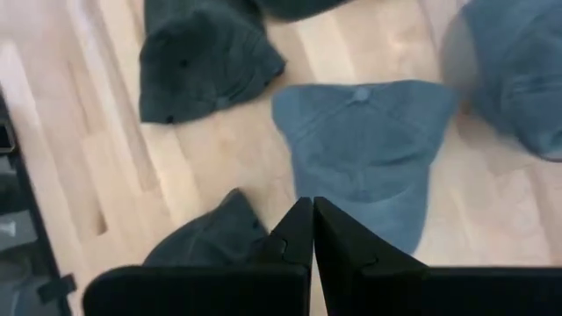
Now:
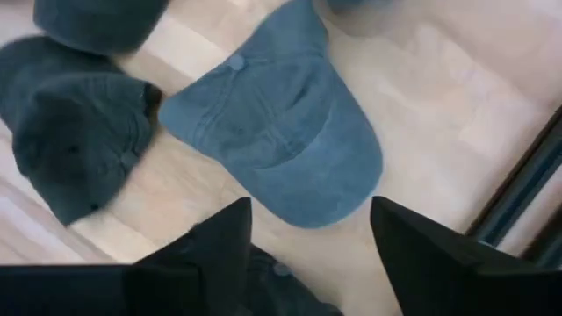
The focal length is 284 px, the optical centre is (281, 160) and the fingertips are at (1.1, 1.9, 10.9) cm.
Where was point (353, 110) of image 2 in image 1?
[421, 196]
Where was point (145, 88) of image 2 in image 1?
[281, 66]
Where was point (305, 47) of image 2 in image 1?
[429, 131]
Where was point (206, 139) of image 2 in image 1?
[303, 141]
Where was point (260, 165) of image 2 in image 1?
[331, 190]
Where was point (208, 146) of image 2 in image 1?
[301, 148]
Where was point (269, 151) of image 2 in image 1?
[346, 186]
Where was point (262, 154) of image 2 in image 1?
[339, 184]
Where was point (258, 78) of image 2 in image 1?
[368, 117]
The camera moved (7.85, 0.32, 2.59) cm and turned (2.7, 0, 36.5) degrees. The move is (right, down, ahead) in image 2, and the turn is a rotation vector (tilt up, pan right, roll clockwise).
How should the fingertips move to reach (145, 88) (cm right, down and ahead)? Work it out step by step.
Match in image 1: (281, 66)
Lens distortion: small
With the camera's turn undone = (281, 66) rotated by (-2.7, 0, -36.5) degrees = (230, 98)
Parallax in x = 230 - 145 = 85 px
Pixels from centre = 230 - 281 = -51 px
Depth = (focal length · move right - pixels from centre · move ahead) / parallax = (284 · 7.85 - (-51) · 2.59) / 85 = (2229.4 - (-132.09)) / 85 = 2361.49 / 85 = 27.8 cm
Right of the camera ≈ -13.5 cm
Down from the camera ≈ -7.1 cm
Offset = (right, down, depth) - fingertips = (-13.5, -7.1, 27.8) - (1.1, 1.9, 10.9) = (-14.6, -9.0, 16.9) cm
Between the fingers? no
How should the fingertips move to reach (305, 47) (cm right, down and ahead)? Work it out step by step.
Match in image 1: (429, 131)
Lens distortion: small
With the camera's turn undone = (429, 131) rotated by (-2.7, 0, -36.5) degrees = (386, 62)
Parallax in x = 386 - 305 = 81 px
Pixels from centre = 386 - 281 = 105 px
Depth = (focal length · move right - pixels from centre · move ahead) / parallax = (284 · 7.85 - 105 · 2.59) / 81 = (2229.4 - 271.95) / 81 = 1957.45 / 81 = 24.2 cm
Right of the camera = (x - centre x) · depth / focal length = (305 - 281) · 24.2 / 284 = 2.0 cm
Down from the camera = (y - centre y) · depth / focal length = (47 - 160) · 24.2 / 284 = -9.6 cm
Offset = (right, down, depth) - fingertips = (2.0, -9.6, 24.2) - (1.1, 1.9, 10.9) = (0.9, -11.5, 13.3) cm
Between the fingers? no
